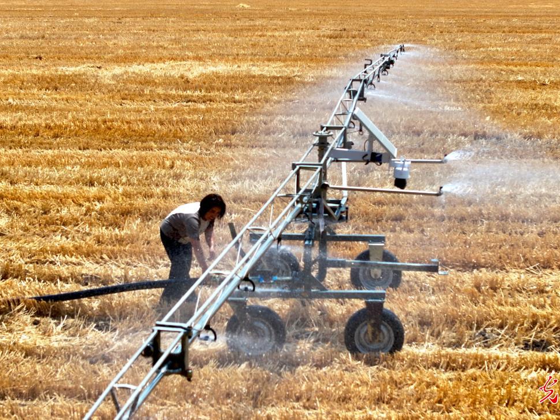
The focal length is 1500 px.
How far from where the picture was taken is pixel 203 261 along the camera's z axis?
437 inches

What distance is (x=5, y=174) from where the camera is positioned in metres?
18.8

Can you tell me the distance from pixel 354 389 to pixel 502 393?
0.92 m

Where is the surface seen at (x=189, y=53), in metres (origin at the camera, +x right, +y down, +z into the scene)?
(-2.37, -4.09, 39.30)

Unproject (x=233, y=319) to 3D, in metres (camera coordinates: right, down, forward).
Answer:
(-0.33, 0.76, 10.52)

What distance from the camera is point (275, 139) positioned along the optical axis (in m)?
22.8

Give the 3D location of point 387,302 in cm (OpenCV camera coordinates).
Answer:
(87, 75, 1220)

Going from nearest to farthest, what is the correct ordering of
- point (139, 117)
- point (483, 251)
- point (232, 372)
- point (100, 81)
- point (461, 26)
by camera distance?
point (232, 372), point (483, 251), point (139, 117), point (100, 81), point (461, 26)

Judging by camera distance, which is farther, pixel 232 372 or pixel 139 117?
pixel 139 117

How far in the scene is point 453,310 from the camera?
456 inches

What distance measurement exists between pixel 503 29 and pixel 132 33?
12.6 m

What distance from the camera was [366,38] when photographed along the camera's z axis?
44.6 metres

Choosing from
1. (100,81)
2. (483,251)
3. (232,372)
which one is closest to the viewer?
(232,372)

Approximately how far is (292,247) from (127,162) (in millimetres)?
6419

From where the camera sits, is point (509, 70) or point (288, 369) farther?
point (509, 70)

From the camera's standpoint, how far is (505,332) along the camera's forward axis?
1123 centimetres

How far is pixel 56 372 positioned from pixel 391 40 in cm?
3446

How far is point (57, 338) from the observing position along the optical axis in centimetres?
1099

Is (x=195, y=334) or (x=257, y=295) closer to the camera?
(x=195, y=334)

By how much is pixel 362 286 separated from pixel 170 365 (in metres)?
6.40

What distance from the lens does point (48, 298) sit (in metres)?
11.4

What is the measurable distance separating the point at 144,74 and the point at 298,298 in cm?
2260

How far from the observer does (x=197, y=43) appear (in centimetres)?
4299
